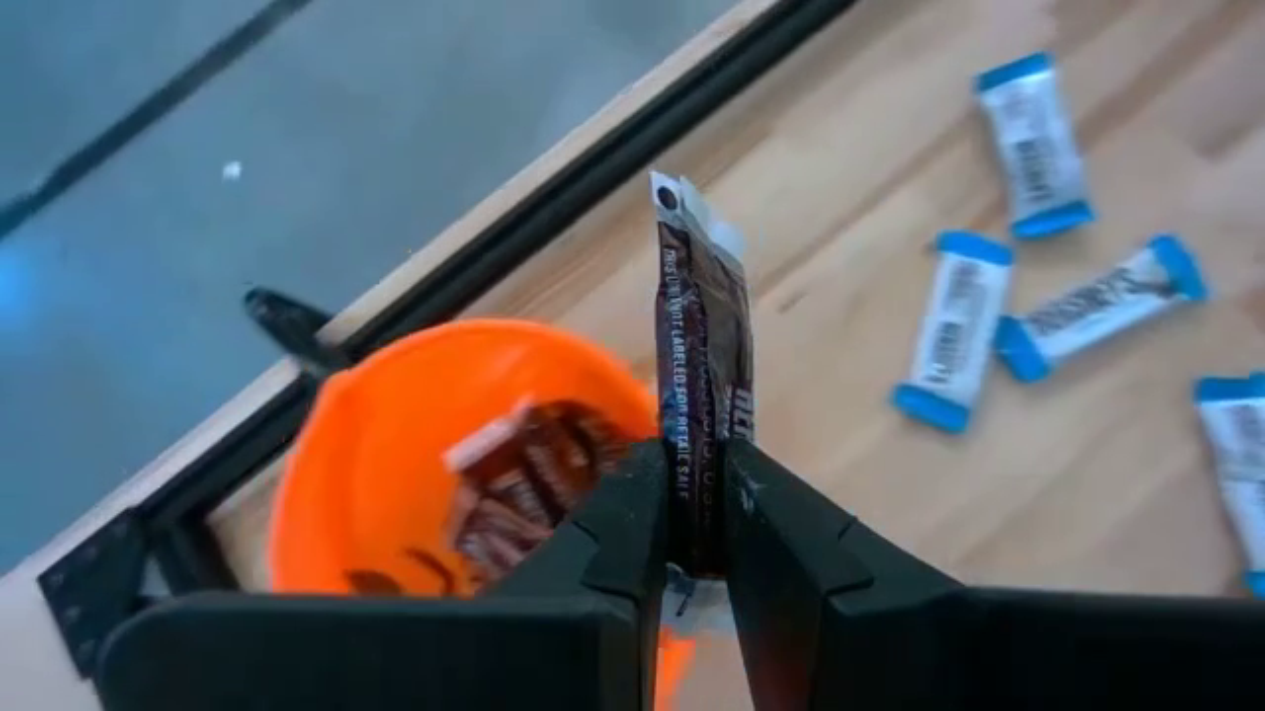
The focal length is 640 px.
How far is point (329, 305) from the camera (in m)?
1.34
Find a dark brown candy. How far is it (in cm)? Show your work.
Position in the image: (704, 356)
Opposite edges: (699, 194), (711, 577)
Apparent size = sqrt((711 - 699)^2 + (577 - 194)^2) = 383 px
Actual size: about 6.8 cm
Depth = focal length * actual size / apparent size = 640 * 6.8 / 383 = 11.4 cm
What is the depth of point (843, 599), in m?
0.06
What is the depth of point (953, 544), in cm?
28.9
